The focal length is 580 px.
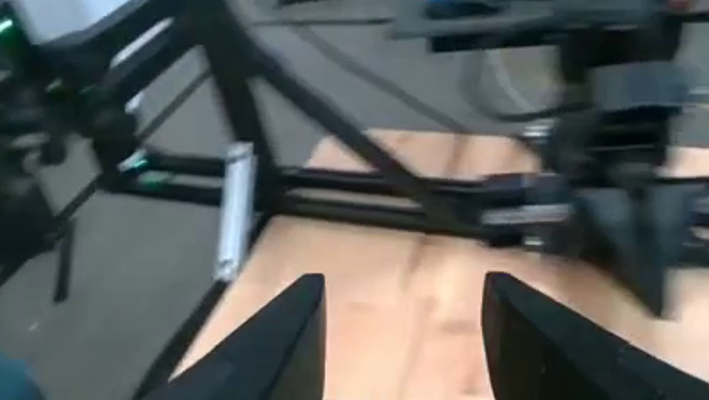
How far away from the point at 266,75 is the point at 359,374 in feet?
1.010

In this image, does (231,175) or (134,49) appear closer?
(231,175)

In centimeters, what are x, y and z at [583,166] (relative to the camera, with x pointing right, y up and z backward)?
(14.6, 2.1, -37.1)

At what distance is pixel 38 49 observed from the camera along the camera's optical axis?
65.3cm

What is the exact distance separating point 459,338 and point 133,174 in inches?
20.69

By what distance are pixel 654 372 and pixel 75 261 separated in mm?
2325

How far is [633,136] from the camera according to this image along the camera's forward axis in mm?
358

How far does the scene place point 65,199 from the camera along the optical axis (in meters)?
2.464

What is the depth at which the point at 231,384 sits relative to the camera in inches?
2.54

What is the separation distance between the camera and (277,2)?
11.655 feet

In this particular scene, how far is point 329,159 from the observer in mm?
787

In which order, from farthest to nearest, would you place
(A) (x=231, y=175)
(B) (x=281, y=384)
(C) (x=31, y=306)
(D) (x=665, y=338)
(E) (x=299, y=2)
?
(E) (x=299, y=2), (C) (x=31, y=306), (A) (x=231, y=175), (D) (x=665, y=338), (B) (x=281, y=384)

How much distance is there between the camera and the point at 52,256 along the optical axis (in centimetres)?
216.7

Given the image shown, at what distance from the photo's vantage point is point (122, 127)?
766mm

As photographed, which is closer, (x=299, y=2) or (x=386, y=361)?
(x=386, y=361)

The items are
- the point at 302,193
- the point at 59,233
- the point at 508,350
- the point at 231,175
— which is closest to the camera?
the point at 508,350

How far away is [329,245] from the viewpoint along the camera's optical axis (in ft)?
2.203

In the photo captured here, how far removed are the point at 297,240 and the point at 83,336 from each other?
1.436 m

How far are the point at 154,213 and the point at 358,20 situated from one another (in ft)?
5.079

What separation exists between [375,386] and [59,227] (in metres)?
2.151

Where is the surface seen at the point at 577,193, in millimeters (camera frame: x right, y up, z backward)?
(138, 4, -359)

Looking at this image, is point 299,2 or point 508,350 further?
point 299,2

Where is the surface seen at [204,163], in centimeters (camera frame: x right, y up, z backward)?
(-21.4, 5.2, -82.2)
